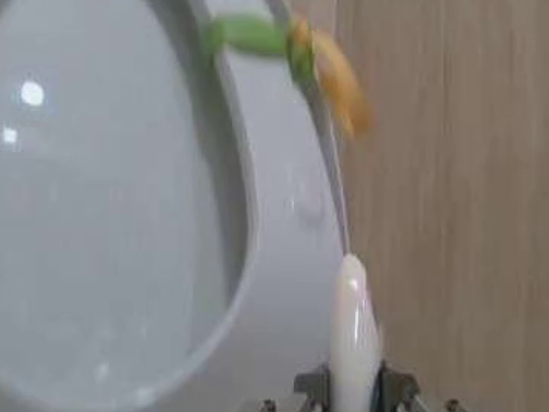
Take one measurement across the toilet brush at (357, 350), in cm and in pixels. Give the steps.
Real span ≈ 2.2 cm
Edges: (329, 350), (382, 350)
Apparent span = 382 - 329 = 53 px
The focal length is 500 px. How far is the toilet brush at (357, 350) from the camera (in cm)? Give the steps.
Distance = focal length × real span / apparent span = 500 × 2.2 / 53 = 20.8 cm
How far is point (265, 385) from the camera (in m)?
0.330
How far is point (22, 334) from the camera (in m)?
0.297
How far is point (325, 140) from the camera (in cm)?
44.0
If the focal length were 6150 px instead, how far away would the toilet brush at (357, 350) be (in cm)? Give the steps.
Distance = focal length × real span / apparent span = 6150 × 2.2 / 53 = 255.3 cm
